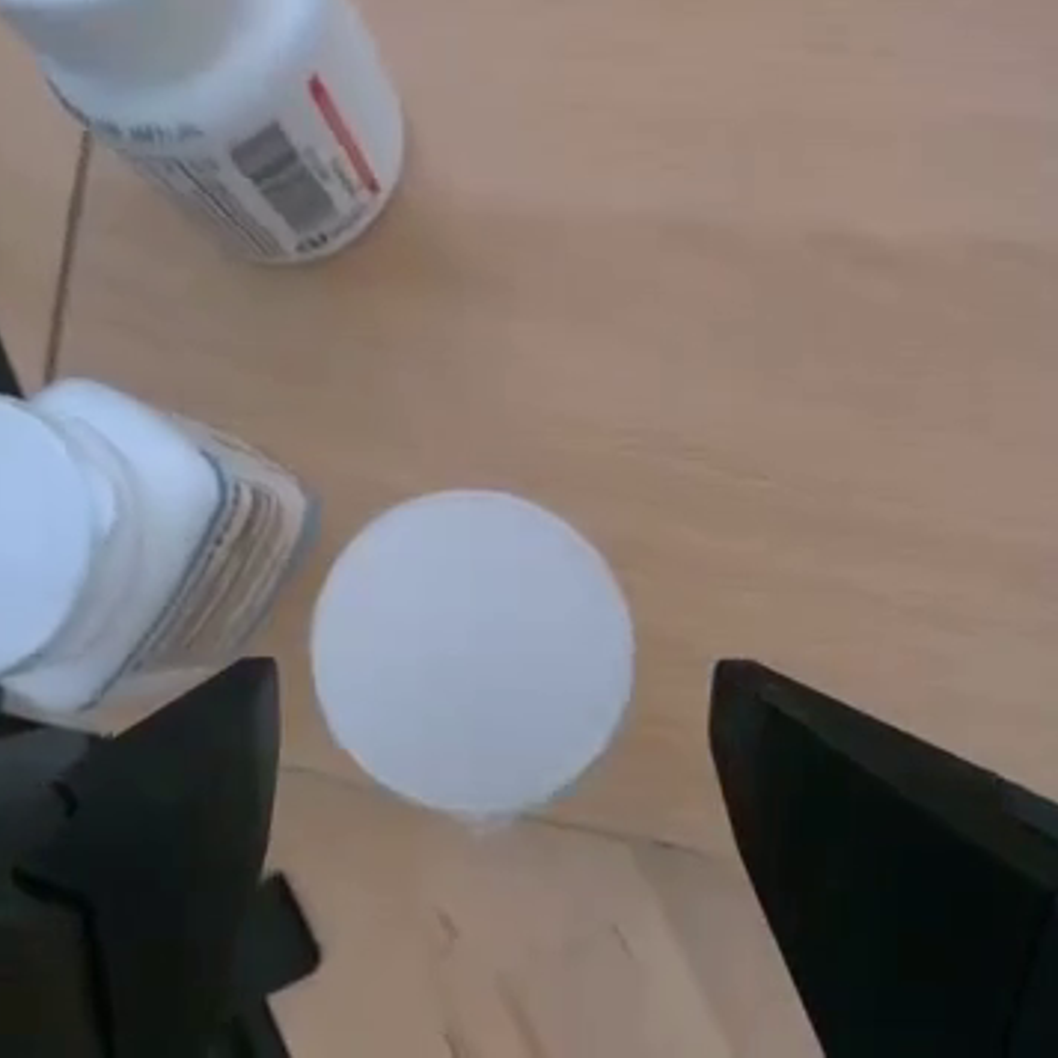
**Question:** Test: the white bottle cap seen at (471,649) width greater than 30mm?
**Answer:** yes

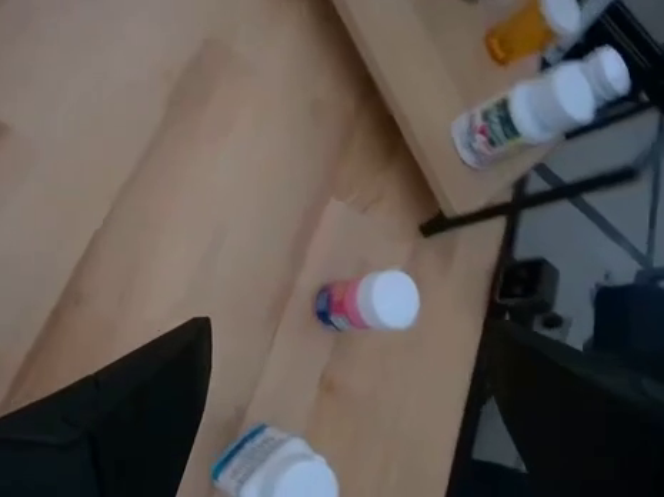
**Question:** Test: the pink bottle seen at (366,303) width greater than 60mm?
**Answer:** no

